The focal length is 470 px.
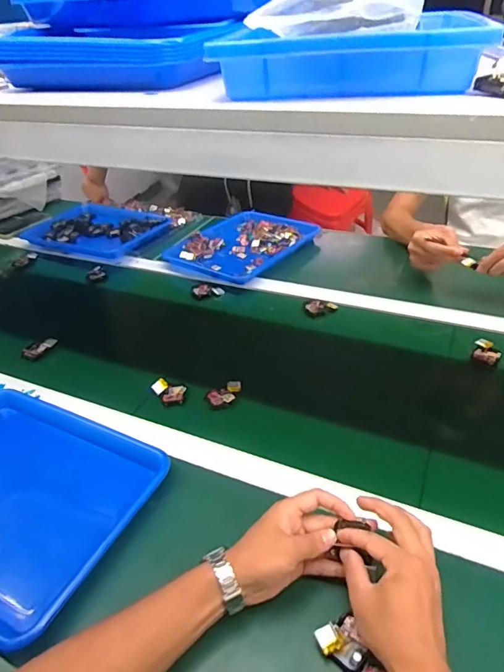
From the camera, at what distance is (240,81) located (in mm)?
383

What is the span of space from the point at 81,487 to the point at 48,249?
0.725 metres

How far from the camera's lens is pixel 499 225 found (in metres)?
1.046

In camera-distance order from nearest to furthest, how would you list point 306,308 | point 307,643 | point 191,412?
point 307,643, point 191,412, point 306,308

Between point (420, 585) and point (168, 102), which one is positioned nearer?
point (420, 585)

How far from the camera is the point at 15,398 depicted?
703 mm

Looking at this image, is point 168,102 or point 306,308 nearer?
point 168,102

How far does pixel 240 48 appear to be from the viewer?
361 mm

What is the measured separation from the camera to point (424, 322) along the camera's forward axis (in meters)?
0.851

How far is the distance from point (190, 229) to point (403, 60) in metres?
0.889

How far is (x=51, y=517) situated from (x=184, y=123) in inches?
18.03

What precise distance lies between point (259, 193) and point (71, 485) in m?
1.386

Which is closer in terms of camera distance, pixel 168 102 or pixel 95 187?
pixel 168 102

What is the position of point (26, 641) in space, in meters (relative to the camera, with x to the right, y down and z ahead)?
(-0.203, 0.275, 0.426)

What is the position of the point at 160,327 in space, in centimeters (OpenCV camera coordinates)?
(-22.8, -2.2, 117.6)

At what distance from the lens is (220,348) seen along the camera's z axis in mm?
1239

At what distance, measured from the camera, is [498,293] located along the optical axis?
3.364ft

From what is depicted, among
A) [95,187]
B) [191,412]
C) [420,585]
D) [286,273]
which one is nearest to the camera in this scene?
[420,585]

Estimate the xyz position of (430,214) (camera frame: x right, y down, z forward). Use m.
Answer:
(0.477, -0.327, 1.267)

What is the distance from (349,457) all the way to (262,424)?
0.128 metres

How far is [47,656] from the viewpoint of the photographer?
38.5 cm

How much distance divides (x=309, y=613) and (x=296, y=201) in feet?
5.009

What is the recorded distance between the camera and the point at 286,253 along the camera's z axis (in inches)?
41.28
